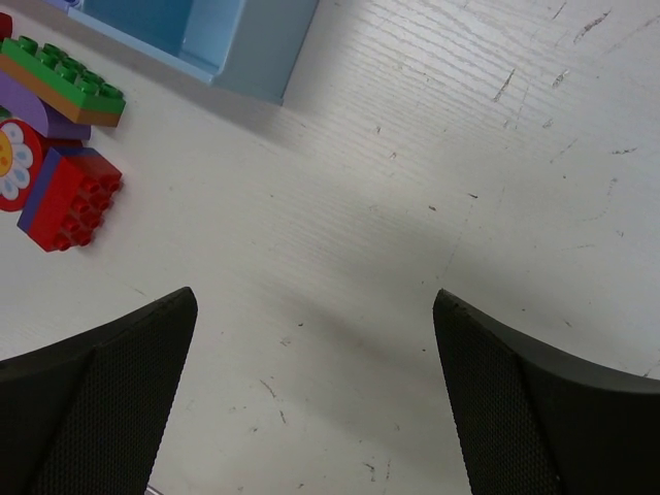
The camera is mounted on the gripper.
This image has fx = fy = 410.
Query: Is the green-on-orange brick at pixel x=46, y=62 inside a full-height crop that spans from the image's right edge to the gripper?
Result: no
Query: Imagine arms parked at each side of the frame. Which arm, left or right, would need to stretch more to reach the purple lego at pixel x=19, y=100?
Result: right
Query: If this picture were projected onto a translucent screen, which side would the purple lego at pixel x=19, y=100 be on for someone watching from behind it: right or left?
Result: right
